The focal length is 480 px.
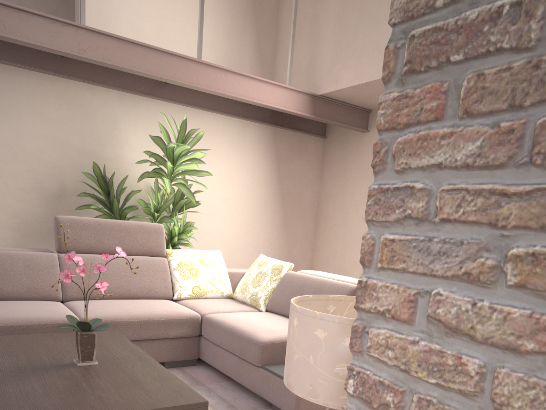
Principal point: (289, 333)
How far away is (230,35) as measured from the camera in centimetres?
474

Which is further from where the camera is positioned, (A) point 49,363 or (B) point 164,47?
(B) point 164,47

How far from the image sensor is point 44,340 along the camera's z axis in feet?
7.96

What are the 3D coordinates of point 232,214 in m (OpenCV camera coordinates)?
(-0.60, -1.26, 5.09)

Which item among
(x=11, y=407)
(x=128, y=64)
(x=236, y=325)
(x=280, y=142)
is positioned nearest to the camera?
(x=11, y=407)

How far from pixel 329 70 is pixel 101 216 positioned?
241 cm

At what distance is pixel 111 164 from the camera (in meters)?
4.30

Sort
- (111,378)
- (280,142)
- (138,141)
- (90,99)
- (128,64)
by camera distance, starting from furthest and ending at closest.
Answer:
1. (280,142)
2. (138,141)
3. (90,99)
4. (128,64)
5. (111,378)

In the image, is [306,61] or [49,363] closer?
[49,363]

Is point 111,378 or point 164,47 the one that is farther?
point 164,47

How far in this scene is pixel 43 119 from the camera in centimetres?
394

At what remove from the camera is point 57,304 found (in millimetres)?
3128

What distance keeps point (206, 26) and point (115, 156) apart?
155 centimetres

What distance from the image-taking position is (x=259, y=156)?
511cm

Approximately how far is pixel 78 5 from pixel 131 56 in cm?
100

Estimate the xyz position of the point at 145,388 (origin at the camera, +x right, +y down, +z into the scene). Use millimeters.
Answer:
(-562, 213, 1884)

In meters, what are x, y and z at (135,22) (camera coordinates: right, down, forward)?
(-1.35, -2.73, 4.24)

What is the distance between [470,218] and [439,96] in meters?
0.19

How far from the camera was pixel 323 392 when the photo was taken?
1079mm

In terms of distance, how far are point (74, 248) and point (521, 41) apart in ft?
11.0

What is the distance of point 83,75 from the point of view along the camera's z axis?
13.2ft

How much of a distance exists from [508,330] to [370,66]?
4.00 metres

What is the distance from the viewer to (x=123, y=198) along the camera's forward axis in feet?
14.5
